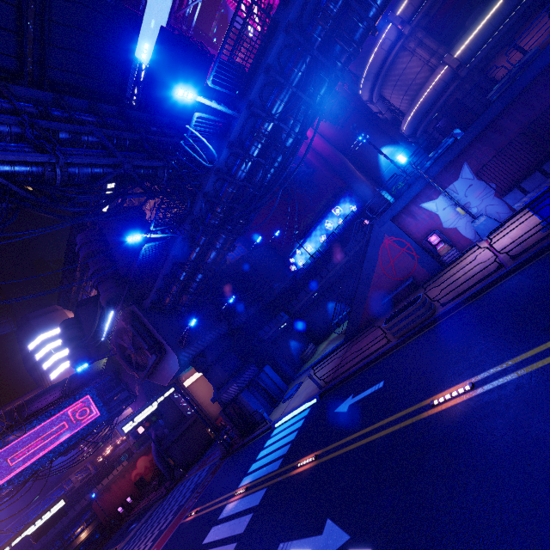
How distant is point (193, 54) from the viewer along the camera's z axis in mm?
16203

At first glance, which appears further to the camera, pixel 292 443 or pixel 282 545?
pixel 292 443

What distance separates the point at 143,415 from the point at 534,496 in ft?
76.3

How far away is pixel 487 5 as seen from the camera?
54.0ft

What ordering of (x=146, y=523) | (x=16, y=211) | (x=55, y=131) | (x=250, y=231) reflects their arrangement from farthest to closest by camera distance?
(x=250, y=231)
(x=146, y=523)
(x=55, y=131)
(x=16, y=211)

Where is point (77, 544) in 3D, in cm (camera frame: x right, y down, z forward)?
(-2835, 3873, 3953)

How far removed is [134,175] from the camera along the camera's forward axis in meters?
12.8

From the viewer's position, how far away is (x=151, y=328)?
66.4 ft

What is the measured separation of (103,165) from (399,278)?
56.3 ft

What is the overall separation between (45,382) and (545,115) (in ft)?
252

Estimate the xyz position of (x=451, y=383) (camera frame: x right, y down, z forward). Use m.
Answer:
(4.80, 2.96, 7.48)

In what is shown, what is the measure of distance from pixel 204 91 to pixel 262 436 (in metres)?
23.7

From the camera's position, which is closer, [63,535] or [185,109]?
[185,109]

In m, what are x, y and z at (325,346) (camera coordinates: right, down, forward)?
(4.62, 6.59, 25.25)

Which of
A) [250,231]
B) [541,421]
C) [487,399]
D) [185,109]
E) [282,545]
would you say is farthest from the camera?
[250,231]

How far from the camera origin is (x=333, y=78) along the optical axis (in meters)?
12.4

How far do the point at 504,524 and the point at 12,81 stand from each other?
19403mm

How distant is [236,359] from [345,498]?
57.2 ft

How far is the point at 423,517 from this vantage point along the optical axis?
505 centimetres

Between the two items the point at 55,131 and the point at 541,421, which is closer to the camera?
the point at 541,421

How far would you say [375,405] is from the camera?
9852 millimetres

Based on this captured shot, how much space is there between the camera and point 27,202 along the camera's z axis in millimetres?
10320

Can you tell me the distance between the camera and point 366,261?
18.3m
